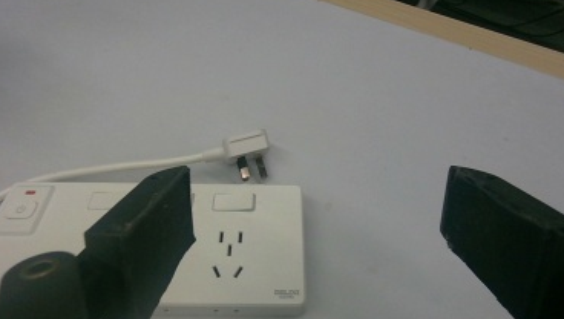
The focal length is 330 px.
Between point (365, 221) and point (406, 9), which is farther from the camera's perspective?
point (406, 9)

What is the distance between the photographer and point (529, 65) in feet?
1.236

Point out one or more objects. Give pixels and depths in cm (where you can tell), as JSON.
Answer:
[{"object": "white plug", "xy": [249, 147], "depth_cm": 26.0}, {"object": "white power strip", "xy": [193, 249]}]

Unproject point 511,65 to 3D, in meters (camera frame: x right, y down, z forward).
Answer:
(0.262, -0.108, 0.376)

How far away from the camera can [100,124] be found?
31.3cm

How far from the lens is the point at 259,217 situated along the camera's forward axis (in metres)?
0.232

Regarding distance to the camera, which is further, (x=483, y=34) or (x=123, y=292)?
(x=483, y=34)

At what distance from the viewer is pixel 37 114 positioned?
12.59 inches

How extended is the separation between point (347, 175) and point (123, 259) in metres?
0.235

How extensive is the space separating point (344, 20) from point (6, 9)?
426 mm

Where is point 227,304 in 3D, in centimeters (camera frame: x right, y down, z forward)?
(-3.3, 8.7, 19.9)

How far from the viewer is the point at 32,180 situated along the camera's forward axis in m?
0.269

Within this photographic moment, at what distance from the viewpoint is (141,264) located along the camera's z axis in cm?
7.0

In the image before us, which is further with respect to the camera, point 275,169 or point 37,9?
point 37,9

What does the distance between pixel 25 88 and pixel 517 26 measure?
192.5cm

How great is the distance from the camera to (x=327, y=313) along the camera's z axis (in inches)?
8.59

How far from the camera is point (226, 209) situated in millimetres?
234

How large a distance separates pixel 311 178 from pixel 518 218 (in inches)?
8.42
